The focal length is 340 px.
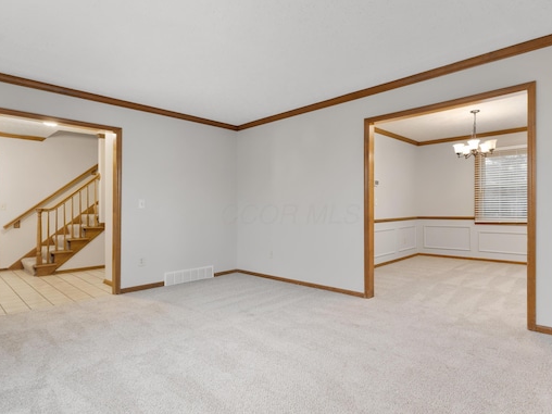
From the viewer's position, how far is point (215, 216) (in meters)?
5.72

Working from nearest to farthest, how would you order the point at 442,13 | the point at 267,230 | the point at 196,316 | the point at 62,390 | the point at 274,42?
the point at 62,390
the point at 442,13
the point at 274,42
the point at 196,316
the point at 267,230

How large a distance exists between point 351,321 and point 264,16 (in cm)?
281

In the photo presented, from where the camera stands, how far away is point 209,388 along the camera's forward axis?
83.0 inches

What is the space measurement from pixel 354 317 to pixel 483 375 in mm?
1376

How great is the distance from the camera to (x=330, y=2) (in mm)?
2403

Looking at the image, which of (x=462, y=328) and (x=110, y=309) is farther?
(x=110, y=309)

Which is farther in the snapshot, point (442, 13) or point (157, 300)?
point (157, 300)

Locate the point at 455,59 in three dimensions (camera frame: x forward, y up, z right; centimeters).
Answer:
(328, 145, 178)

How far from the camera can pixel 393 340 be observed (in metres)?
2.81

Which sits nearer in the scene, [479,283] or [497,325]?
[497,325]

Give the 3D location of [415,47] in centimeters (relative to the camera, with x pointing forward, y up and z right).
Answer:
(305, 145, 128)

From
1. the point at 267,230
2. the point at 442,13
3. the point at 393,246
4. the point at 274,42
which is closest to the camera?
the point at 442,13

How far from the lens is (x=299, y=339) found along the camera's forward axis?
288 centimetres

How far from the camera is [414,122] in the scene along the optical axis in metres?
5.92

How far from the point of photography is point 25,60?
135 inches

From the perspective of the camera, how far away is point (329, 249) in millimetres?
4617

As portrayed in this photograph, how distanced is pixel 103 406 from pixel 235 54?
2.95 metres

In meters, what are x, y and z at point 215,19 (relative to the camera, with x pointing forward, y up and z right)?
(2.63, 1.43, -0.46)

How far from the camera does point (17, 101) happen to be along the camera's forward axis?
12.7 feet

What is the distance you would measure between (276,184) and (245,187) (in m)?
0.75

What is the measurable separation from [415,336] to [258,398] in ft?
5.27

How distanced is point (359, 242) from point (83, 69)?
12.0 ft
